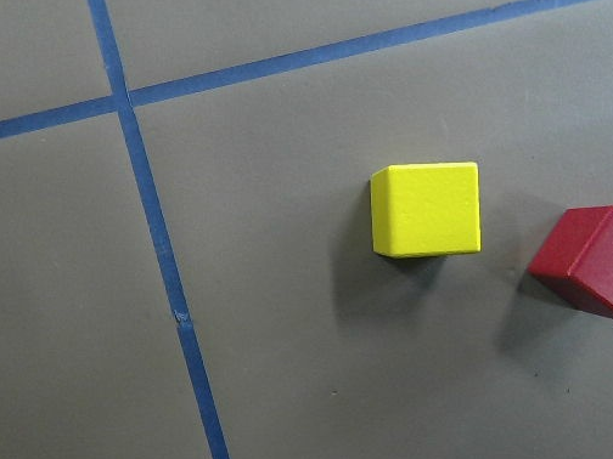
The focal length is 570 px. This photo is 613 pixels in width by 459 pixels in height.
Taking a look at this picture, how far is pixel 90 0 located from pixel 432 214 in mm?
234

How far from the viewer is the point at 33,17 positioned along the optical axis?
1.101 feet

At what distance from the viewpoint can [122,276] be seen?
0.34 meters

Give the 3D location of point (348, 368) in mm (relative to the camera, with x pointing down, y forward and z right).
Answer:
(86, 347, 26)

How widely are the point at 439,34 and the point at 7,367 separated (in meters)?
0.33

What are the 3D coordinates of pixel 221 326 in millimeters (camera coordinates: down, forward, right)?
(59, 341, -51)

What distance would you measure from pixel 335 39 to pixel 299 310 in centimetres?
16.7

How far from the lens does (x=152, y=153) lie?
0.34m

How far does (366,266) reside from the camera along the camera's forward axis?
349mm

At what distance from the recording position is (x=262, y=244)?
0.34 meters

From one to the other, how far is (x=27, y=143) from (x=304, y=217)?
168 millimetres

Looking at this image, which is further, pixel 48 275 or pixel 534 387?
pixel 534 387

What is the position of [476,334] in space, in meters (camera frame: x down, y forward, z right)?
(0.067, 0.354, 0.107)

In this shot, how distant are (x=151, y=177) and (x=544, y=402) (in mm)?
283

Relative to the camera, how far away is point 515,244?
1.175ft

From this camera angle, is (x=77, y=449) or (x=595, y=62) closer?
(x=77, y=449)

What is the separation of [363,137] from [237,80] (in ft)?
0.27

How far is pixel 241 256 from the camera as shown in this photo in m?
0.34

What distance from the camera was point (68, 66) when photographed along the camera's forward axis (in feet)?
1.10

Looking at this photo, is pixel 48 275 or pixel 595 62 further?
pixel 595 62

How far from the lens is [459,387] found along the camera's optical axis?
0.35 metres
